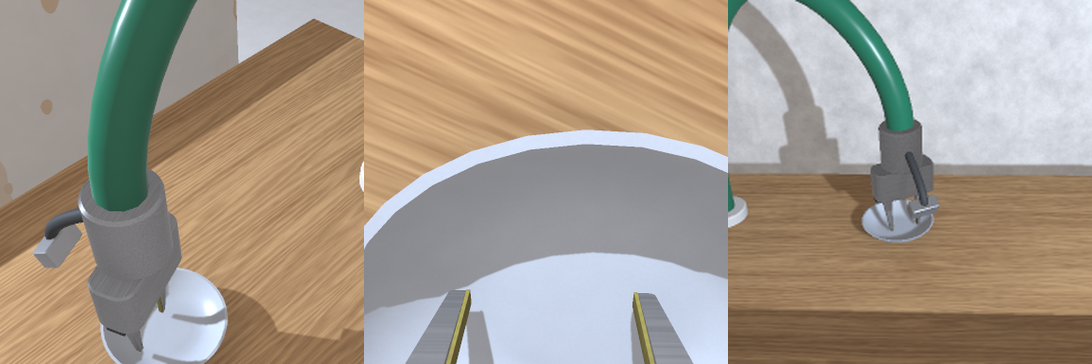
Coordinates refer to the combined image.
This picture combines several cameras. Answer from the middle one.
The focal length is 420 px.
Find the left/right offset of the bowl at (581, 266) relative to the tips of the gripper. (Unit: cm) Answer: The off-center distance of the bowl at (581, 266) from the gripper centerline is 0.9 cm to the right.
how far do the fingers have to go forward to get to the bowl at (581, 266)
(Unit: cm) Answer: The forward distance from the fingertips along the approach axis to the bowl at (581, 266) is 0.7 cm.
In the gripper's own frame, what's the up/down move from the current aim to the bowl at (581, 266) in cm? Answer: In gripper coordinates, the vertical delta from the gripper's pointing axis to the bowl at (581, 266) is 0.6 cm up.
